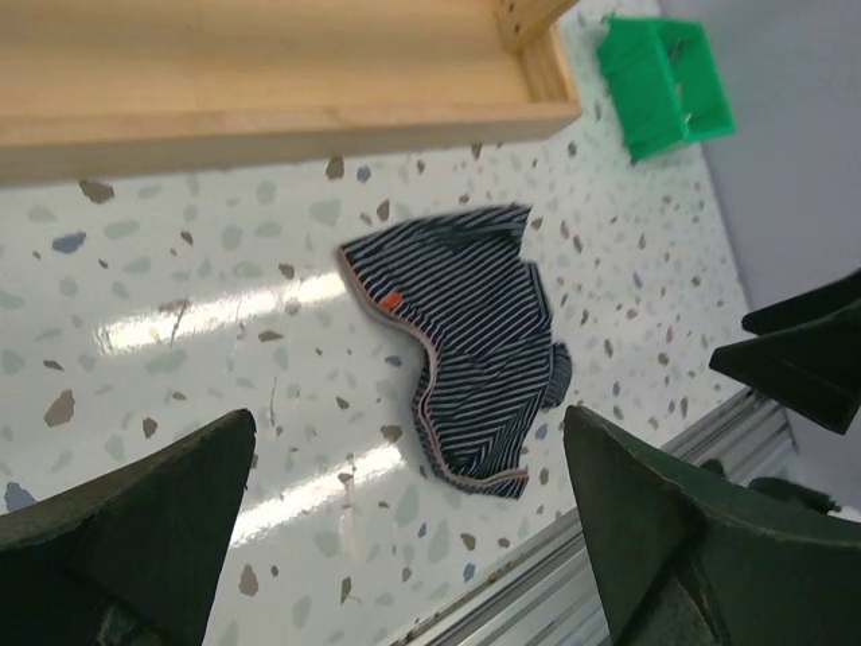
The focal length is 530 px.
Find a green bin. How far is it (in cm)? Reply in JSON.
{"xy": [659, 67], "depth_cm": 58.4}
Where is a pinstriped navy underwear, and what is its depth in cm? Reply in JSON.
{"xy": [447, 279], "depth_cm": 46.4}
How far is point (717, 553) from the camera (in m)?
0.070
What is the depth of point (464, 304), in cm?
46.3
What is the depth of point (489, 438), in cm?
43.7
